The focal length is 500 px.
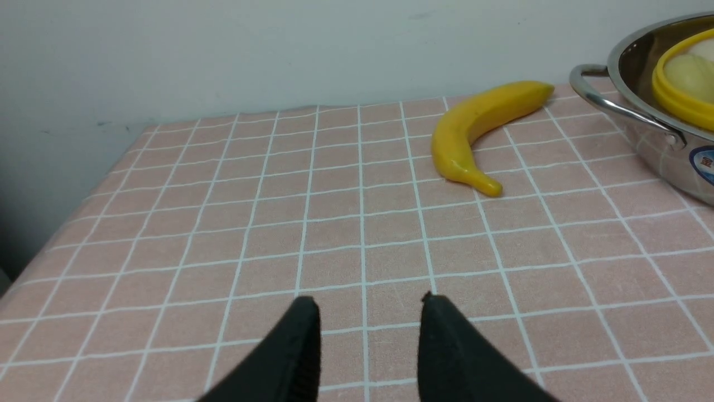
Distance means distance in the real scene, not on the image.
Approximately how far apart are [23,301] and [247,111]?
0.33 m

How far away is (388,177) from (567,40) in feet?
0.88

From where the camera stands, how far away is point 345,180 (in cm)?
46.7

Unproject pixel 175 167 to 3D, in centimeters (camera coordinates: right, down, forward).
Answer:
(-19.3, -4.2, 53.3)

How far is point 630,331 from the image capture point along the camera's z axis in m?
0.30

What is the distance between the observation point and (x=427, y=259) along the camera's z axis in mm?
367

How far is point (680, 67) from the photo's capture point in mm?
388

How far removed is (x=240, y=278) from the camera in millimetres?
377

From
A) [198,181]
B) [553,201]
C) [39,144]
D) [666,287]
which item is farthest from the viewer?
[39,144]

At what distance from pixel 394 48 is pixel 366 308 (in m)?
0.34

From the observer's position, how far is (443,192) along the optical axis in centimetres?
42.9

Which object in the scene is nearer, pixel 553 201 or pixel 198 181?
pixel 553 201

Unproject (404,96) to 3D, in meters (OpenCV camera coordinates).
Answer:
(0.054, -0.132, 0.602)

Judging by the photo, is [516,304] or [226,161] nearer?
[516,304]

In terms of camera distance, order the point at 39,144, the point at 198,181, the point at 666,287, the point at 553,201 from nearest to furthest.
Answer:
1. the point at 666,287
2. the point at 553,201
3. the point at 198,181
4. the point at 39,144

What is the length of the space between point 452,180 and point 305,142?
0.18m

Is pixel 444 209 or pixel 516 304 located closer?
pixel 516 304

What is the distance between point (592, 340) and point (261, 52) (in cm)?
45.1

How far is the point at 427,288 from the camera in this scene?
0.34 metres

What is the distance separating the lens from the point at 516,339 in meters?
0.30

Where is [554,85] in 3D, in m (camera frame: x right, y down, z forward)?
(0.218, -0.135, 0.564)

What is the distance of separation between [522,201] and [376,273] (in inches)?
5.35

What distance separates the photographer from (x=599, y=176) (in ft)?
1.38
